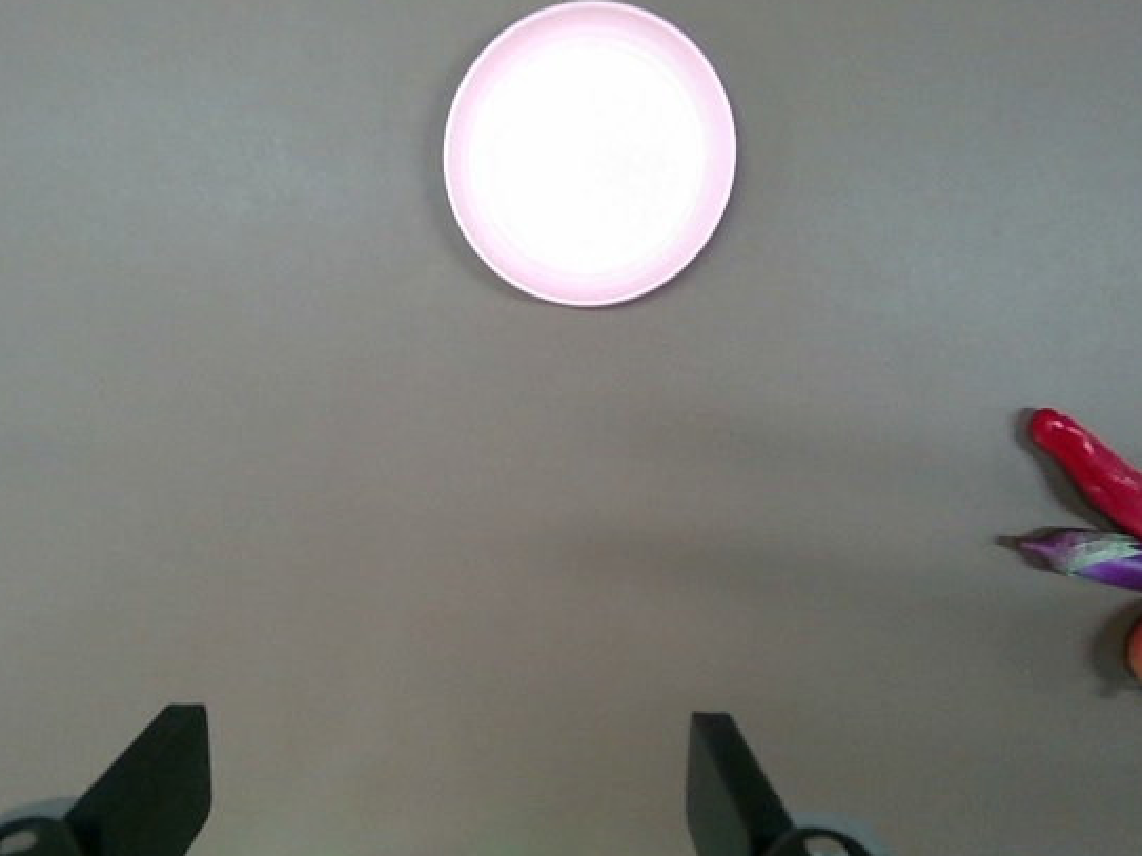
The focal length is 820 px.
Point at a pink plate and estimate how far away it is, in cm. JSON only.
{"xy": [592, 152], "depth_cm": 57.2}
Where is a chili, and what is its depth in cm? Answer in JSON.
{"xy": [1105, 474], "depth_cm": 58.7}
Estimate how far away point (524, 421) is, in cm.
61.6
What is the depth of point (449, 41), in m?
0.57
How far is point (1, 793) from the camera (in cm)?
68.9
